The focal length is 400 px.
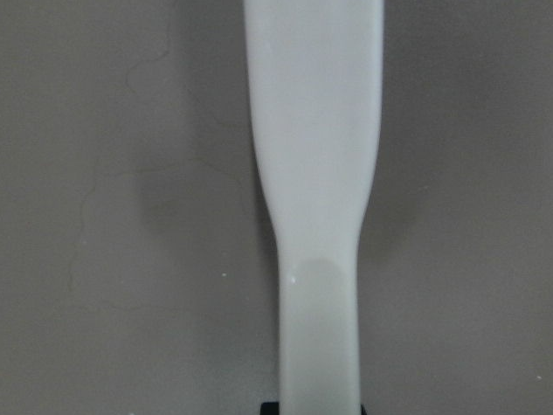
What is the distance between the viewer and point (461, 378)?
8.37 inches

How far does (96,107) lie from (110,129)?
12 millimetres

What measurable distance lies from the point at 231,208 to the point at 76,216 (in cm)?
7.7

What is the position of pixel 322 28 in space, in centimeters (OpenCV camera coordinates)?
(1.6, -6.3, 14.3)

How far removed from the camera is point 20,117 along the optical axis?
7.47 inches

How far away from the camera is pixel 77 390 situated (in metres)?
0.221

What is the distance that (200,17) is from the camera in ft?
0.582

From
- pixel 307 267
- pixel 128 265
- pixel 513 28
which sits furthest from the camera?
pixel 128 265

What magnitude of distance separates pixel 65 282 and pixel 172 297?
56 millimetres

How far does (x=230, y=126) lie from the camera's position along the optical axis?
0.187m

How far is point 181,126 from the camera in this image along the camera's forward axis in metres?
0.188

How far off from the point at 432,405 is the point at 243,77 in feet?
0.642

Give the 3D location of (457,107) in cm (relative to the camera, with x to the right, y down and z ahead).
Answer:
(8.2, -4.5, 18.3)

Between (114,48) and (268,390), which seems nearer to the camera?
(114,48)

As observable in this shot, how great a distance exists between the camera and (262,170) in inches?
6.12

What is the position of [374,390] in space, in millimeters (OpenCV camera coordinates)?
(52, 98, 216)

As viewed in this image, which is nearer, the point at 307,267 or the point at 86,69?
the point at 307,267

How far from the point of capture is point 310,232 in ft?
0.489

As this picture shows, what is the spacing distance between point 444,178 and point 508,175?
30 millimetres

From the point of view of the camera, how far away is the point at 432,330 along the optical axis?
0.207 meters

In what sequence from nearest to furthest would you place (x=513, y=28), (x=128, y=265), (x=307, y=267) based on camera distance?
(x=307, y=267) < (x=513, y=28) < (x=128, y=265)

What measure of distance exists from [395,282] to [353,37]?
0.119 metres

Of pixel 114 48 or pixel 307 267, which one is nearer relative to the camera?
pixel 307 267
